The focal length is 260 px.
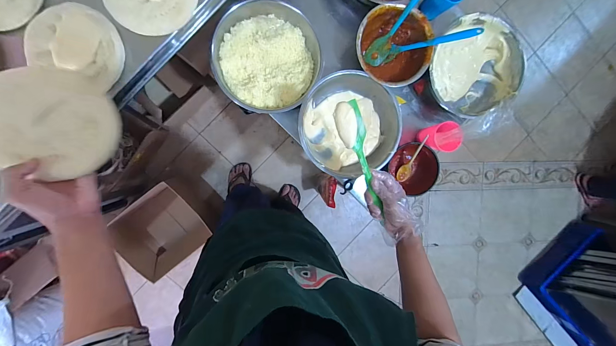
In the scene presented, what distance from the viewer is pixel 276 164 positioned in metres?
1.27

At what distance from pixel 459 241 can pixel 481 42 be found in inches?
43.77

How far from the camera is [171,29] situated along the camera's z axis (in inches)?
17.20

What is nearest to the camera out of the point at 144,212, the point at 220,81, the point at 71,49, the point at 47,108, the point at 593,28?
the point at 47,108

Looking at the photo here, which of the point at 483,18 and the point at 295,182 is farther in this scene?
the point at 295,182

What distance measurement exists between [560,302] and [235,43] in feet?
7.29

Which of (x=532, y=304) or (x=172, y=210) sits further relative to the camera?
(x=532, y=304)

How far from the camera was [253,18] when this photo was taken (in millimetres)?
646

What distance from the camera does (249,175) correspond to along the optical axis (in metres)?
1.25

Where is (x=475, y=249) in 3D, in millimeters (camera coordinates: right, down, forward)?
(959, 437, 1492)

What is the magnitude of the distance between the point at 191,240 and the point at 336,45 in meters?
0.90

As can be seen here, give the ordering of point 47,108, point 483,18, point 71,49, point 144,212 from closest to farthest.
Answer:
point 47,108
point 71,49
point 483,18
point 144,212

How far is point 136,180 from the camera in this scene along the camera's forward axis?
1139mm

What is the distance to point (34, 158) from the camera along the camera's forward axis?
33.2cm

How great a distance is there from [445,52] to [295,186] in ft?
2.69

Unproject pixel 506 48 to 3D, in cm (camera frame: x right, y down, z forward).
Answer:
(54.4, -34.1, 71.1)

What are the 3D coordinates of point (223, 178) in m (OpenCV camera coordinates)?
(-0.405, 0.027, 1.251)

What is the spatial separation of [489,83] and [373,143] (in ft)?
1.31

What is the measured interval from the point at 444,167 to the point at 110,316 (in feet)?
4.84

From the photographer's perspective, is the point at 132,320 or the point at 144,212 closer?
the point at 132,320

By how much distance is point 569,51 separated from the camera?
4.897 feet

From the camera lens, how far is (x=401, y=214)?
1.670 feet

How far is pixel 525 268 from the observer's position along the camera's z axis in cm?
155.5
